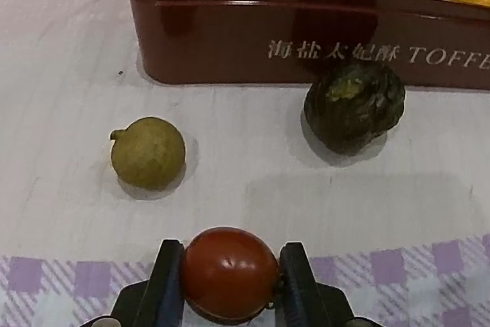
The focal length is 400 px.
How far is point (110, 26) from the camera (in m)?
0.188
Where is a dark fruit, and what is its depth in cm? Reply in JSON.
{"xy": [355, 101], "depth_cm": 13.5}
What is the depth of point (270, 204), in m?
0.140
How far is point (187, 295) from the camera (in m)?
0.110
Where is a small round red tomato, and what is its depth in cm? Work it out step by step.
Position in the image: (229, 272)
Edges: (181, 267), (275, 284)
Span in the image = sqrt((275 - 181)**2 + (284 - 267)**2) = 96 px
True span ~ 2.7 cm
Distance = focal length * true span / span in the image = 400 * 2.7 / 96 = 11.2 cm
